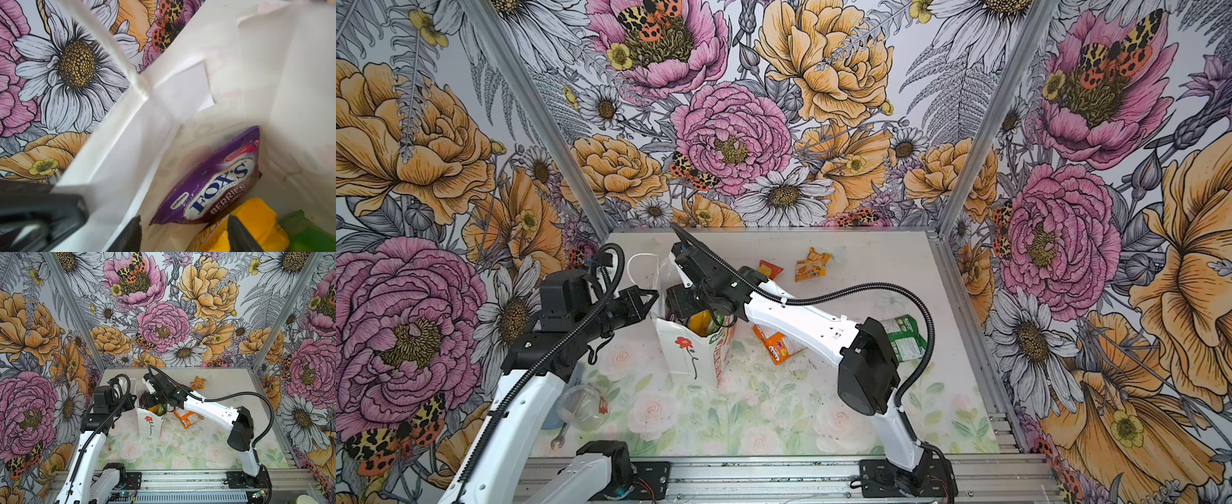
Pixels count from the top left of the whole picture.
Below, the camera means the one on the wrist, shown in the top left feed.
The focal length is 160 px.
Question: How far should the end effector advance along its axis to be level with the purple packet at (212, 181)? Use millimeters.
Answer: 75

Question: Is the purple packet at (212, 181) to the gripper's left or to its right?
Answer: right

